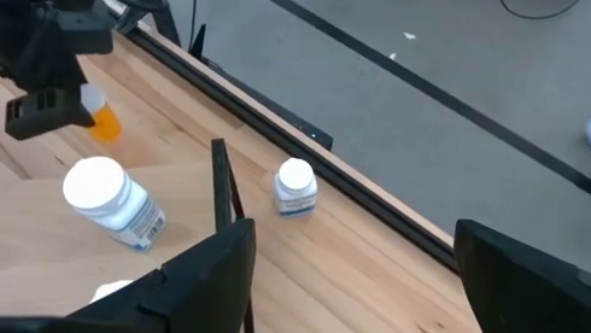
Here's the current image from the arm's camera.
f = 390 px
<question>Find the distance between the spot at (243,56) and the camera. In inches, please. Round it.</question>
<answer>69</answer>
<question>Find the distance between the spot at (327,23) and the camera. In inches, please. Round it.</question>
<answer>74</answer>
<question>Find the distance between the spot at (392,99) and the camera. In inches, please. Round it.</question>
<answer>65</answer>
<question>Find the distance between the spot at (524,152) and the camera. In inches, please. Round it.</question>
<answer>61</answer>
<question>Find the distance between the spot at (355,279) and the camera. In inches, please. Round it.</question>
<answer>19</answer>
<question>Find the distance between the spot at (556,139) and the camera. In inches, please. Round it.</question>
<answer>63</answer>
